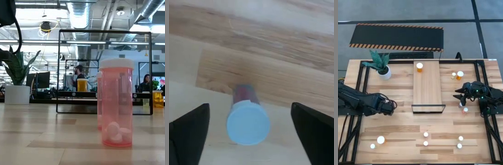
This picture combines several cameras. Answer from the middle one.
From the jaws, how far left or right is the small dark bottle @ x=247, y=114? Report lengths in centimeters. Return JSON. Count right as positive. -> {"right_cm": -0.4}
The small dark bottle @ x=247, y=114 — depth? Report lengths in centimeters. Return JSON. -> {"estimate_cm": 8.4}
